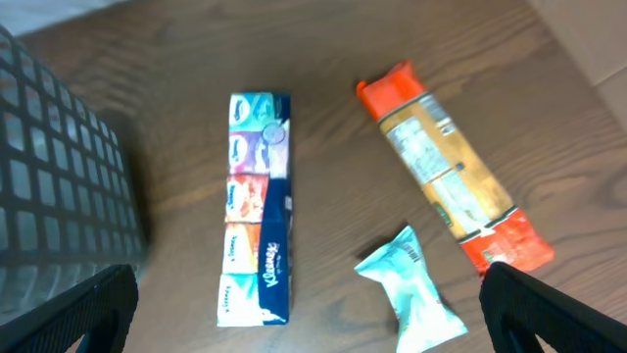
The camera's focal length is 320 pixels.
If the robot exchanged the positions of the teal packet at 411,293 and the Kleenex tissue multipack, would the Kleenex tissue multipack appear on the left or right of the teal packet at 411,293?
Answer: Right.
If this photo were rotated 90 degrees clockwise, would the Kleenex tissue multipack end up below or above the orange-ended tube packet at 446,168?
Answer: Above.
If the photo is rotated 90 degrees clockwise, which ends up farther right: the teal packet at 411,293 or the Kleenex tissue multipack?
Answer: The Kleenex tissue multipack.
